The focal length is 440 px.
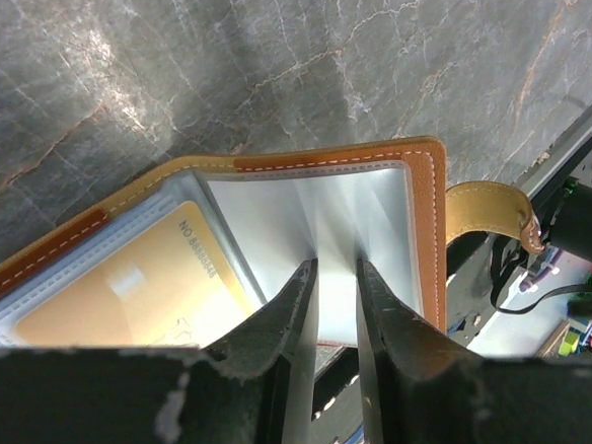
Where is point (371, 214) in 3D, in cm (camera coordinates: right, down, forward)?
(2.2, -0.2, 12.5)

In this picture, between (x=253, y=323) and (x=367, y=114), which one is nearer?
(x=253, y=323)

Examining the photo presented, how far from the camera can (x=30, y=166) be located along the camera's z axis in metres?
0.113

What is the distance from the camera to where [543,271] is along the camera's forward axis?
1.473 feet

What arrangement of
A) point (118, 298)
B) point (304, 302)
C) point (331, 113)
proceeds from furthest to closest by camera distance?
point (331, 113) > point (118, 298) > point (304, 302)

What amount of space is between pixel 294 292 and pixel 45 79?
0.252 ft

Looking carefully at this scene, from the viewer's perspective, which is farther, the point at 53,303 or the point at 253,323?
the point at 53,303

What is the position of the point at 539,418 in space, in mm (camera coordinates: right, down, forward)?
(17, 14, 29)

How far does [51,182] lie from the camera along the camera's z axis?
11.7 centimetres

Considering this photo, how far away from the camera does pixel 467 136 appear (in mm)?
244

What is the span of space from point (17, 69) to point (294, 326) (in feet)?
0.273

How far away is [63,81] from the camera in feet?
0.358

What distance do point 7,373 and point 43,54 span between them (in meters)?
0.092

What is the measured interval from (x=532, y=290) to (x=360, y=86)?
378mm

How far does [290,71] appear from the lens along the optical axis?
5.85 inches

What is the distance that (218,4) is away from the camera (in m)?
0.124

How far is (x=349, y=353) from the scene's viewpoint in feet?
0.858

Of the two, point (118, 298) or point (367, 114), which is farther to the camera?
point (367, 114)

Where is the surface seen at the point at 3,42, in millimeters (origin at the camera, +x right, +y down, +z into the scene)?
(-62, -38, 100)

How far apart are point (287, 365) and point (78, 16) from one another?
3.66 inches

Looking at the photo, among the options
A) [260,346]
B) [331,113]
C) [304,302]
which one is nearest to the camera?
[260,346]

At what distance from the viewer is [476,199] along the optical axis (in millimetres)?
189

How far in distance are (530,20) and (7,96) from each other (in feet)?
0.844
